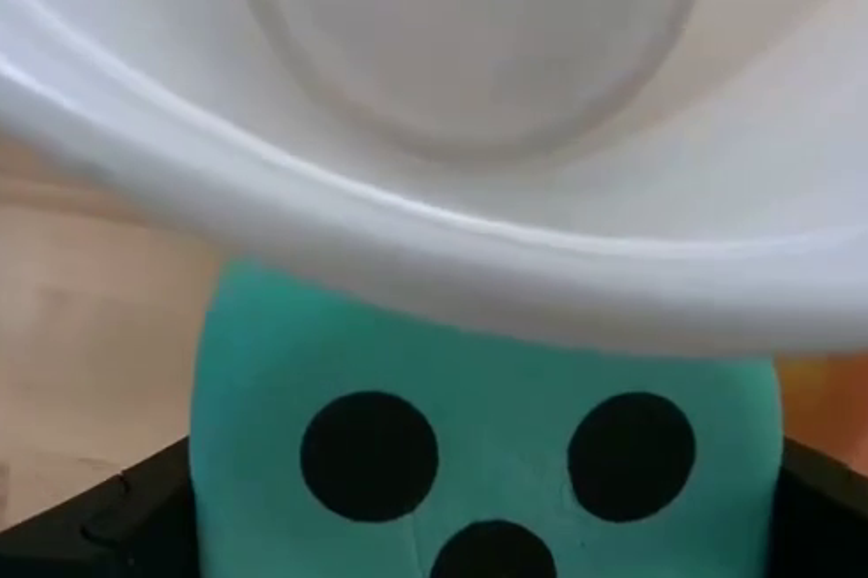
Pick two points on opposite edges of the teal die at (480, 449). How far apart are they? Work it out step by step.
True span ≈ 7.1 cm
Edge pixels: (190, 449), (782, 449)
Span in the image = 782 - 190 = 592 px
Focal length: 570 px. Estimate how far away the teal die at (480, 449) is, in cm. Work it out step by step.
Depth = focal length · true span / span in the image = 570 · 7.1 / 592 = 6.8 cm
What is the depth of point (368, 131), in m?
0.131
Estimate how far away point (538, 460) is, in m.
0.067
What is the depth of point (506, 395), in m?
0.066
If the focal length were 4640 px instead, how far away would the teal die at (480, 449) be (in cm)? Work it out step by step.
Depth = focal length · true span / span in the image = 4640 · 7.1 / 592 = 55.6 cm
